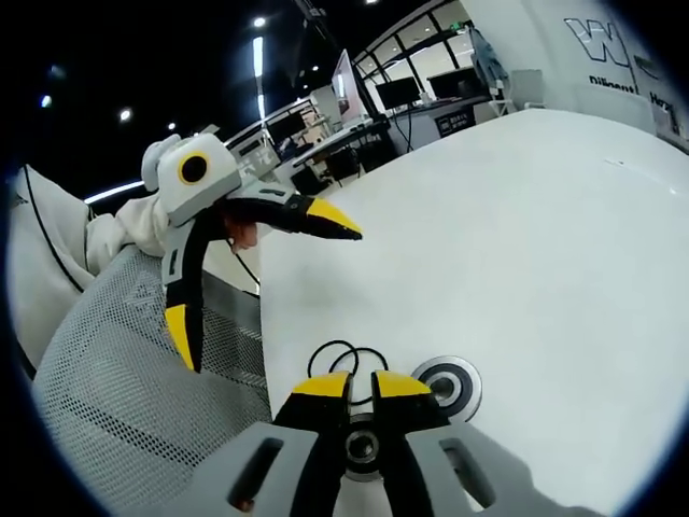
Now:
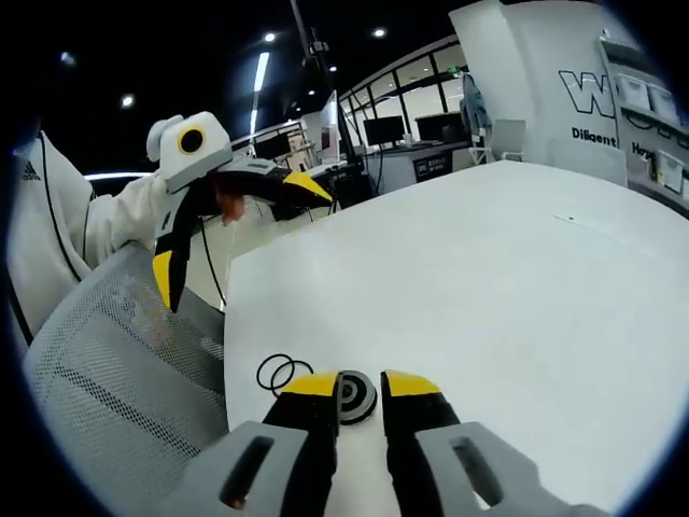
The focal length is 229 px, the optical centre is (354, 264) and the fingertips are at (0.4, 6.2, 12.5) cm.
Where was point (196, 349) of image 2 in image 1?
[227, 340]
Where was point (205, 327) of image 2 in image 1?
[236, 317]
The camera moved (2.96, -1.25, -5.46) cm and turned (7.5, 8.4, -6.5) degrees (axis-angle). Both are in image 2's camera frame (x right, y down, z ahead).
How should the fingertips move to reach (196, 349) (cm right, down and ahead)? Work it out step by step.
In image 1: (227, 340)
Lens distortion: too large to triangulate
Depth: about 23.2 cm
Right of the camera: about -20.7 cm
Down from the camera: about 11.1 cm
From the fingertips = (right, down, depth) - fingertips = (-20.7, 11.1, 23.2) - (0.4, 6.2, 12.5) = (-21.1, 4.9, 10.7) cm
Between the fingers? no
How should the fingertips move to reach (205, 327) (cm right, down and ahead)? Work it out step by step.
In image 1: (236, 317)
Lens distortion: too large to triangulate
Depth: about 27.1 cm
Right of the camera: about -21.7 cm
Down from the camera: about 9.1 cm
From the fingertips = (right, down, depth) - fingertips = (-21.7, 9.1, 27.1) - (0.4, 6.2, 12.5) = (-22.1, 2.9, 14.6) cm
Between the fingers? no
